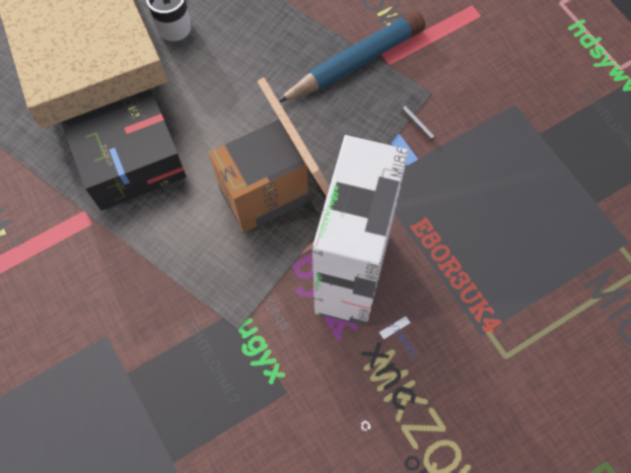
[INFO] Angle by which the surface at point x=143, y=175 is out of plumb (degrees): 0°
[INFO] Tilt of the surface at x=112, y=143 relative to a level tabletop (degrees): 0°
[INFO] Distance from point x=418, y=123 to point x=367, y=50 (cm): 7.4 cm
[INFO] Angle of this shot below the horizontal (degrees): 69°
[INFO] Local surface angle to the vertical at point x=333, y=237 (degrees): 90°
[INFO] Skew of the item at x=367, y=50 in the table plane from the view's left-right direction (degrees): 34°
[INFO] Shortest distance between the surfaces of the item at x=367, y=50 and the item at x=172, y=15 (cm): 10.4 cm
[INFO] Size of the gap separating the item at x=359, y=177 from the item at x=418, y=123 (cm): 8.6 cm
